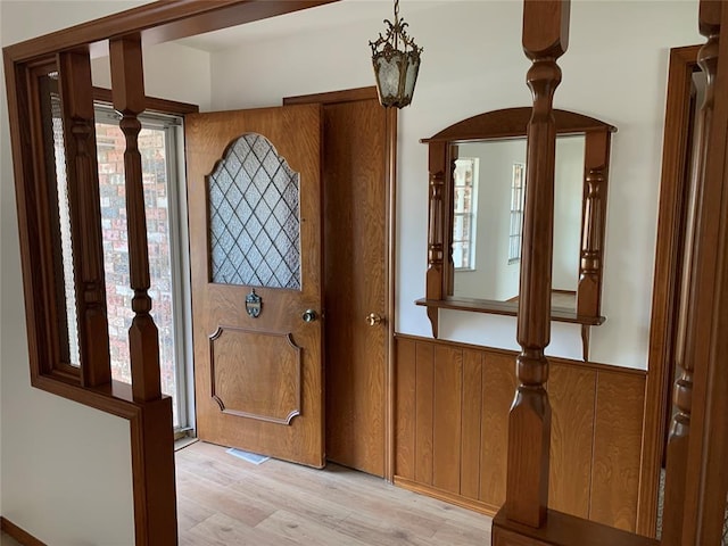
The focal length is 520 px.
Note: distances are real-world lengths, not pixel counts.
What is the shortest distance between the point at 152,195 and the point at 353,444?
1.92 meters

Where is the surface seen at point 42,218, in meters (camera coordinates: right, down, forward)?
(-1.24, -0.21, 2.02)

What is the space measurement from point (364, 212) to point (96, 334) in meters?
1.44

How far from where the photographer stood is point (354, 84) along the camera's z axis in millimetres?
2736

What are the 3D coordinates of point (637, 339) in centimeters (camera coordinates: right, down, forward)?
(113, 27, 216)

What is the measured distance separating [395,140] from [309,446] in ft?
5.75

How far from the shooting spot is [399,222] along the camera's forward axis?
268 cm

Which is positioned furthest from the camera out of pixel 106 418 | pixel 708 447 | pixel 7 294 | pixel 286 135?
pixel 286 135

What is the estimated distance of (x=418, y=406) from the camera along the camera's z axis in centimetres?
274

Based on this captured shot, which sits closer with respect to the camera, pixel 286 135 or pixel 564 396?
pixel 564 396

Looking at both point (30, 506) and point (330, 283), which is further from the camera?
point (330, 283)

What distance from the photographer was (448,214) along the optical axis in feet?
8.28

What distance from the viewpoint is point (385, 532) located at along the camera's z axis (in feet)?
8.05

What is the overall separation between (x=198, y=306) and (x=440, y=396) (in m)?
1.58

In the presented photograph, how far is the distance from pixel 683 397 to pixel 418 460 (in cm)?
204

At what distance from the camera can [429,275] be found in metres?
2.56

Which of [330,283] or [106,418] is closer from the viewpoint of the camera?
[106,418]

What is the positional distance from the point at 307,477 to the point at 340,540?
587mm

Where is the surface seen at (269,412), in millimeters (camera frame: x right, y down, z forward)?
(-557, 818, 3076)

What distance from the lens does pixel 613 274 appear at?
2180 millimetres

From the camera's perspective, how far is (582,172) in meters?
2.16

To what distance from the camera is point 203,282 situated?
3182 millimetres

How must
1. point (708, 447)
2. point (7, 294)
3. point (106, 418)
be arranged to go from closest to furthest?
point (708, 447), point (106, 418), point (7, 294)
